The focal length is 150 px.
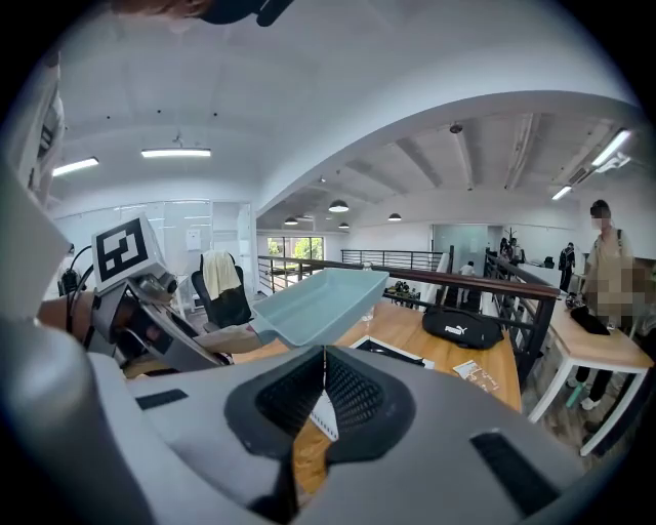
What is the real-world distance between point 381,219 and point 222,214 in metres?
5.86

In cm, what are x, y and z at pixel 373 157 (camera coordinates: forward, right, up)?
(342.7, 116.6, 282.6)

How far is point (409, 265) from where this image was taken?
5.98 meters

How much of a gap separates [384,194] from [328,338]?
661.5 centimetres

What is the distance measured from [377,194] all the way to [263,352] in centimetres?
643.4

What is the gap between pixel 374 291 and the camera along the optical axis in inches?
9.15

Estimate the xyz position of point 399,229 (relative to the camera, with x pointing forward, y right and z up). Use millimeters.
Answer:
(6046, 2959, 1575)

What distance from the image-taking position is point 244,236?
346.5cm

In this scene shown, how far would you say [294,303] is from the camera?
30.0cm

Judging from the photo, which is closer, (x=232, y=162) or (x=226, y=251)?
(x=226, y=251)

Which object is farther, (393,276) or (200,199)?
(200,199)

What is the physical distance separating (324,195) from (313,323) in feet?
19.58

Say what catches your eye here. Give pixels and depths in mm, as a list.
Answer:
- pan [317,306]: 286 mm

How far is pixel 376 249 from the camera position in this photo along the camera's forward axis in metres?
6.76

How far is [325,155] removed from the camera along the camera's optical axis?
1.48 m

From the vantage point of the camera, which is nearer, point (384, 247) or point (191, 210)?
point (191, 210)

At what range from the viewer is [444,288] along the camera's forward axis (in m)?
4.35

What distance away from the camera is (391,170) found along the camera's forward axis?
4.01 m
